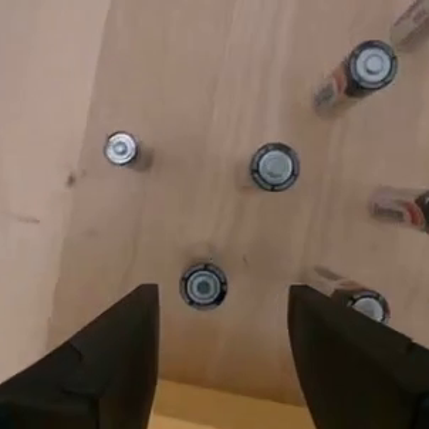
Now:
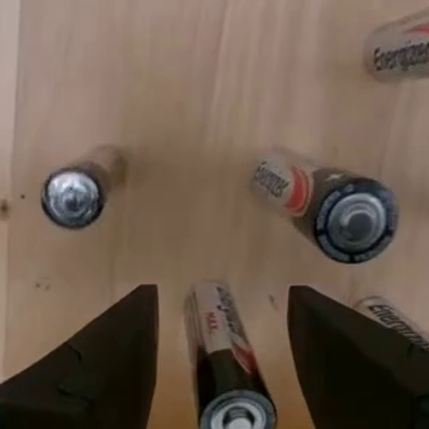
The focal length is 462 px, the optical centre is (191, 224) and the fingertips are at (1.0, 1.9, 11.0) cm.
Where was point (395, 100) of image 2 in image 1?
[332, 131]
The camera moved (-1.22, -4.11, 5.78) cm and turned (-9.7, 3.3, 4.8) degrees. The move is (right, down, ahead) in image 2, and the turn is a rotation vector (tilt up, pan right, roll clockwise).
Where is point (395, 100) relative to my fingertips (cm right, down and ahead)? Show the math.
Match in image 1: (332, 131)
Lens distortion: small
Corrected for the turn = (332, 131) rotated by (9.7, -3.3, -4.8) degrees = (298, 37)
Disparity in x = 298 − 395 = -97 px
Pixels from centre = 298 − 191 = 107 px
Depth = (focal length × move right − pixels from centre × move ahead) / disparity = (462 × (-1.22) − 107 × 5.78) / (-97) = (-563.64 − 618.46) / (-97) = -1182.1 / (-97) = 12.2 cm
Right of the camera = (x − centre x) × depth / focal length = (395 − 191) × 12.2 / 462 = 5.4 cm
Down from the camera = (y − centre y) × depth / focal length = (100 − 224) × 12.2 / 462 = -3.3 cm
From the fingertips = (right, down, depth) − fingertips = (5.4, -3.3, 12.2) − (1.0, 1.9, 11.0) = (4.4, -5.2, 1.2) cm
Between the fingers? no
